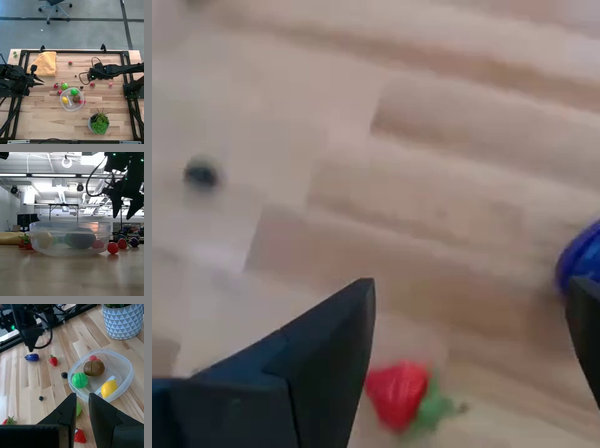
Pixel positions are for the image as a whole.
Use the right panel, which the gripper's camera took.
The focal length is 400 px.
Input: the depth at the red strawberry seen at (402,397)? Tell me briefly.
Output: Close to 17.8 cm.
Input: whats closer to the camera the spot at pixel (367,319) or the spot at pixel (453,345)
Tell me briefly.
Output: the spot at pixel (367,319)
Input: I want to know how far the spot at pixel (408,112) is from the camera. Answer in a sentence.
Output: I'd estimate 22.7 cm.
